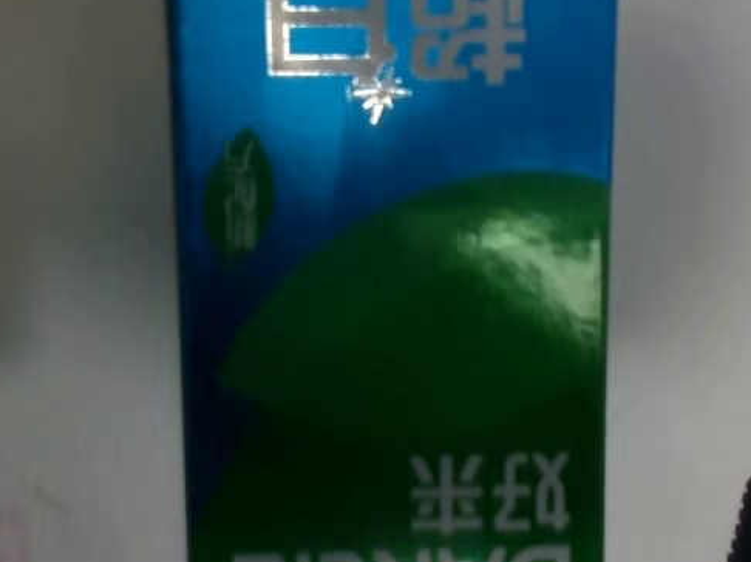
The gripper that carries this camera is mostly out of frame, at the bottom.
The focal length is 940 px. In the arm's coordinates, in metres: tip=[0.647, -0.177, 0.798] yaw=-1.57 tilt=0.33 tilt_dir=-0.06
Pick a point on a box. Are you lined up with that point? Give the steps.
Box: at (394, 329)
Spot straight below the gripper: (356, 547)
Gap right in the picture: about 0.004 m
Gap up in the picture: about 0.028 m
Picture right, in the arm's axes = (cos(yaw), sin(yaw)) = (cos(-1.57), sin(-1.57)) = (0.001, -1.000)
Picture up, in the arm's axes = (-sin(yaw), cos(yaw)) = (1.000, 0.001)
Move = gap right * picture right + gap up * picture up = 0.004 * (0.001, -1.000) + 0.028 * (1.000, 0.001) = (0.028, -0.004) m
Target = tip + move = (0.647, -0.177) + (0.028, -0.004) = (0.675, -0.181) m
Length of the move = sqrt(0.028^2 + (-0.004)^2) = 0.028 m
Lined up (within 0.02 m)? 0.028 >= 0.02, so no
